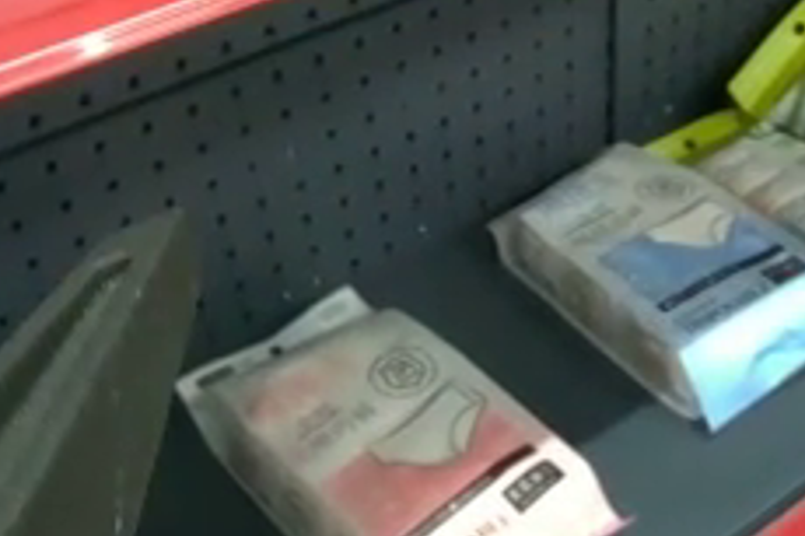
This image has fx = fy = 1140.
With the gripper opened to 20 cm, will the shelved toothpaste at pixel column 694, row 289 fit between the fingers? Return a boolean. true
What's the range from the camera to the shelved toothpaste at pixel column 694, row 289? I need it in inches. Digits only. 23.6
